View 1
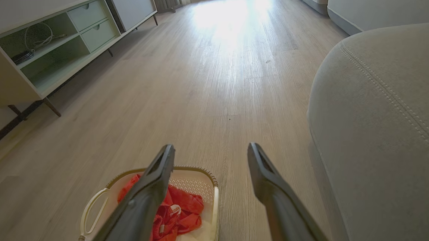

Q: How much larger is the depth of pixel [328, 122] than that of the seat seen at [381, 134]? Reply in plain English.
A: It's 0.145 m farther away.
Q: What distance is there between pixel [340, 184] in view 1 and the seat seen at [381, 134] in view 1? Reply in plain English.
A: It comes to 0.146 m.
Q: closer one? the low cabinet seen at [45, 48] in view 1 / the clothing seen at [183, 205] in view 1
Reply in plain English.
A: The clothing is in front.
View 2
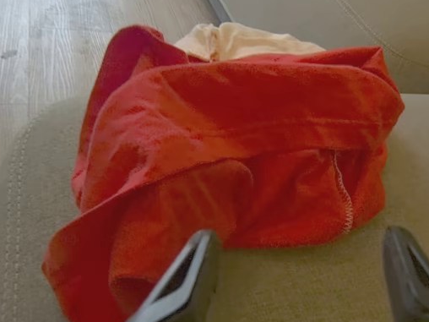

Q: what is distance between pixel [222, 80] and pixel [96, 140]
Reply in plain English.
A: Around 0.064 m.
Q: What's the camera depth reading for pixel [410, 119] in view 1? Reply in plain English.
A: Approximately 0.223 m.
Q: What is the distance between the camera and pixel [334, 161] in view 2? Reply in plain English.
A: About 0.224 m from the camera.
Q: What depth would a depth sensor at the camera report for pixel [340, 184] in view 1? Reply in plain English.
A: That's 0.358 m.
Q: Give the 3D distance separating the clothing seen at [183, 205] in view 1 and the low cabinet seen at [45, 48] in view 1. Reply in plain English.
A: Close to 1.319 m.
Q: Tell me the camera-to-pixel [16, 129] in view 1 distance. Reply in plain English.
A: It's about 1.153 m away.
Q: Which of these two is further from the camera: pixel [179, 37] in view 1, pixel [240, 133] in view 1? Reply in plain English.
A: Pixel [179, 37] in view 1 is further away.
